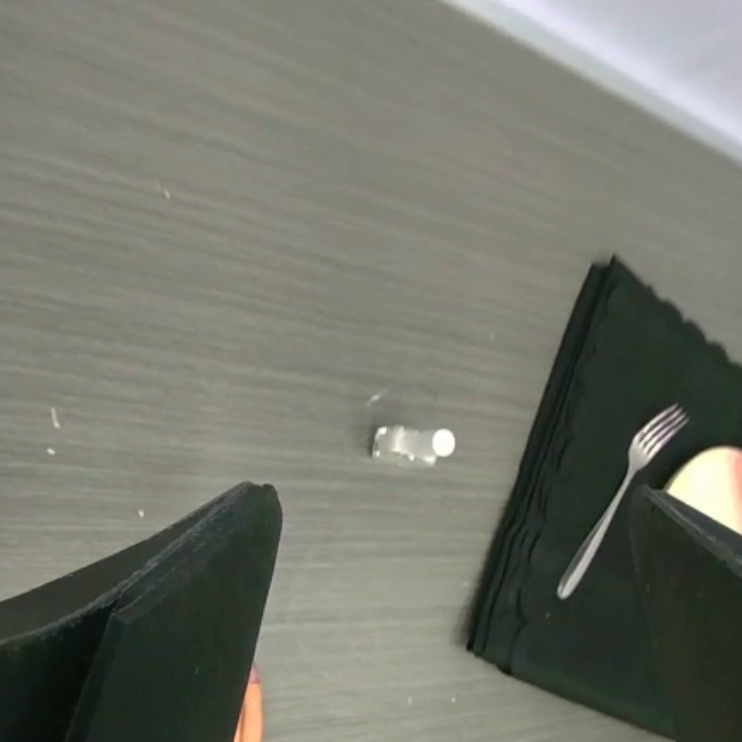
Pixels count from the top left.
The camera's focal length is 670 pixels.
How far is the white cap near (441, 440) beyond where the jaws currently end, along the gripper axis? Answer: Approx. 16.4 centimetres
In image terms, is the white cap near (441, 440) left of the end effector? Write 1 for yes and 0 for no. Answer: 1
